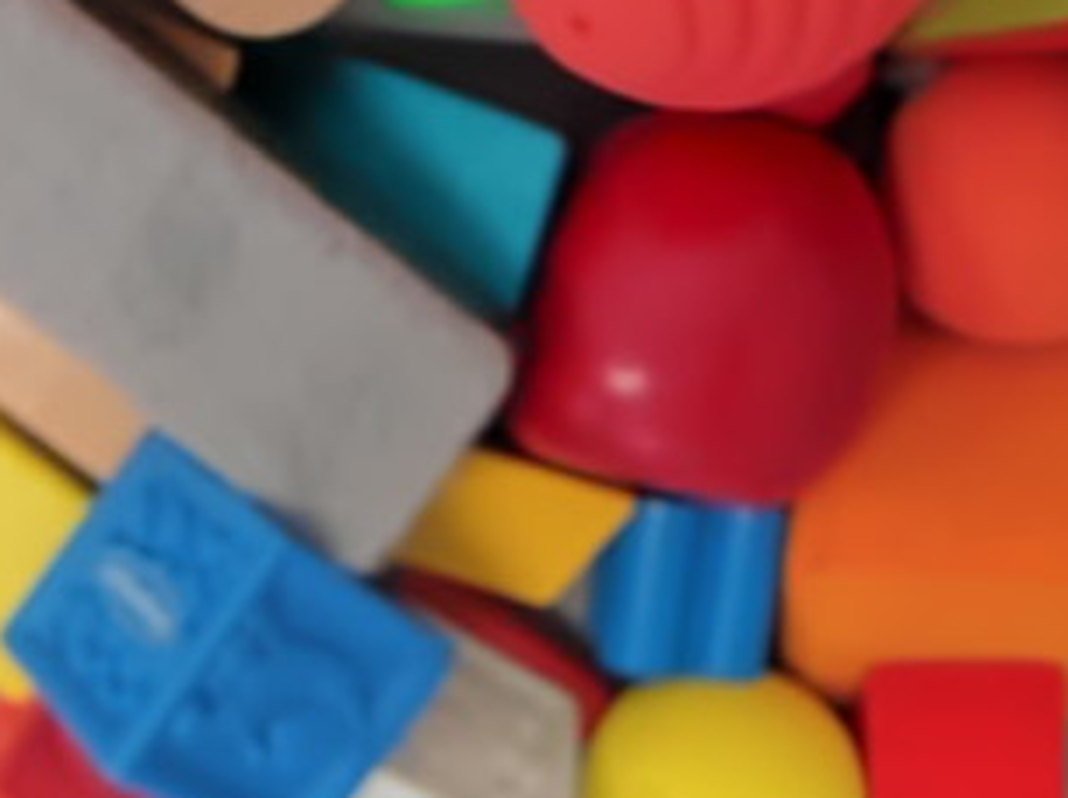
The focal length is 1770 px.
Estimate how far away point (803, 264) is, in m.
0.322
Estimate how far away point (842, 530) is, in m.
0.365
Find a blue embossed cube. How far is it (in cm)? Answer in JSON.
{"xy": [222, 645], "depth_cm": 31.2}
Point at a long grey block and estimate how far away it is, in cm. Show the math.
Location: (162, 246)
Edge pixels: (71, 352), (244, 136)
Apparent size = sqrt((244 - 71)^2 + (352 - 136)^2) = 277 px
True size: about 5.0 cm
Depth = focal length * true size / apparent size = 1770 * 5.0 / 277 = 31.9 cm
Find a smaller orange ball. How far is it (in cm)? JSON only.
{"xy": [1045, 201], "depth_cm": 32.9}
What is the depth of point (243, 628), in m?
0.313
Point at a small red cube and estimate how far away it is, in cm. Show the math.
Location: (961, 771)
Edge pixels: (866, 771), (1066, 771)
Apparent size = 1066 - 866 = 200 px
True size: about 4.2 cm
Depth = focal length * true size / apparent size = 1770 * 4.2 / 200 = 37.2 cm
